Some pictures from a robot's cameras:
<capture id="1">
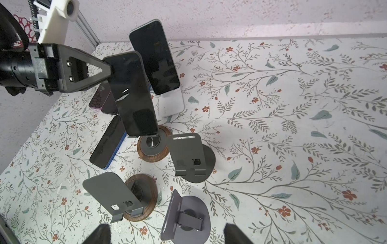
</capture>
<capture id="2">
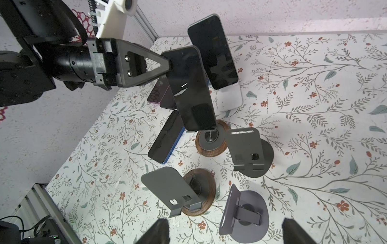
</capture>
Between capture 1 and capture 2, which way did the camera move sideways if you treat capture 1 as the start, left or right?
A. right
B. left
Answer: B. left
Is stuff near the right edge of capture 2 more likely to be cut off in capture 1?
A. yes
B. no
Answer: B. no
